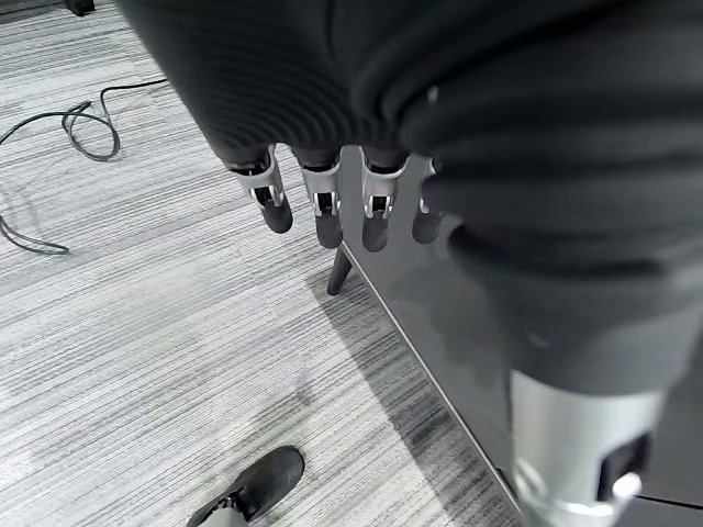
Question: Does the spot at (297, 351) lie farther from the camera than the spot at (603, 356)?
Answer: Yep

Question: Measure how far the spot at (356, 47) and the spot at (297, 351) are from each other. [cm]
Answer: 60.8

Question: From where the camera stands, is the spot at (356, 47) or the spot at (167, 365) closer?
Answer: spot at (356, 47)

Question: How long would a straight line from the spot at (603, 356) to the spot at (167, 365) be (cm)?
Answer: 64.5

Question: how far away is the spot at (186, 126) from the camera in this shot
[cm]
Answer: 74.0

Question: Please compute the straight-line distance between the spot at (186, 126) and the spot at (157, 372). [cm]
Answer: 51.5

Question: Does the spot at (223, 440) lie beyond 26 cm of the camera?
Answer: Yep

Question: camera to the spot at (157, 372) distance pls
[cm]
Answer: 57.3

